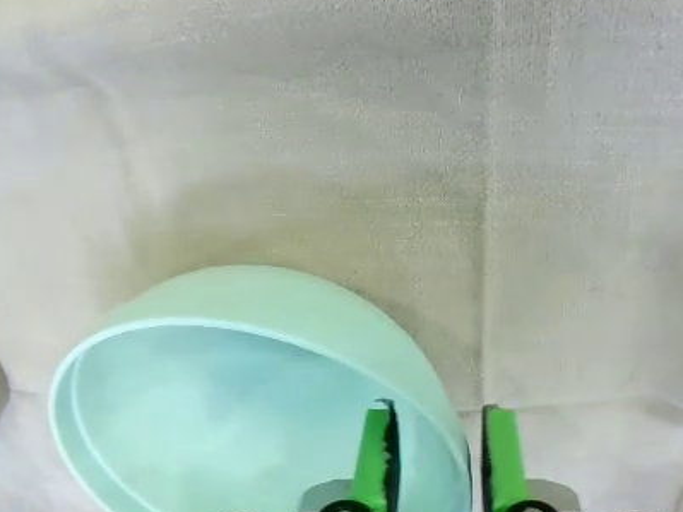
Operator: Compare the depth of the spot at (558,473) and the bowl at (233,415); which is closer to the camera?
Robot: the bowl at (233,415)
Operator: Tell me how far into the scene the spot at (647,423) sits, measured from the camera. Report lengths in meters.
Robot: approx. 0.187 m
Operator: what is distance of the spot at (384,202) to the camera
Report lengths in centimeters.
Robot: approx. 16.3 cm
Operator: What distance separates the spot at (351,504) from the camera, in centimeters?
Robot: approx. 10.7 cm
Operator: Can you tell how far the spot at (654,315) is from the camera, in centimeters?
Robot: approx. 16.5 cm
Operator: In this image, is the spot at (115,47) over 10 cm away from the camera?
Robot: yes
